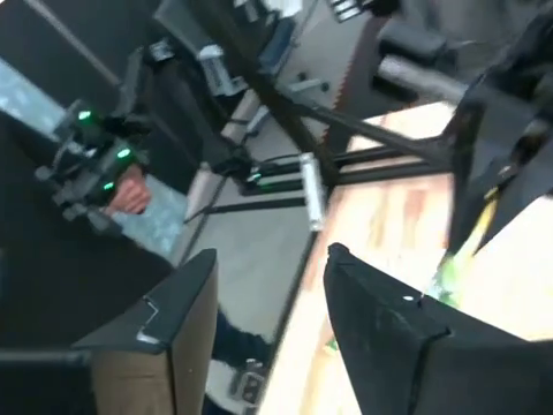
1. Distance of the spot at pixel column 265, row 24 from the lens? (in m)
The spot at pixel column 265, row 24 sits about 2.604 m away.
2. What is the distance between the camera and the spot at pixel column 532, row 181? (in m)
Roughly 0.189 m.
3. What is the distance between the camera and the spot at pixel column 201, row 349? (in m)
About 0.081 m.
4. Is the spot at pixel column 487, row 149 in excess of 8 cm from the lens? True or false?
True.
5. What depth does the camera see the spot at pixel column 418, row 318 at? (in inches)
About 2.7 in.
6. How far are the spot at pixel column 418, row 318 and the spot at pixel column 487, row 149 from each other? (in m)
Somewhere around 0.158 m.
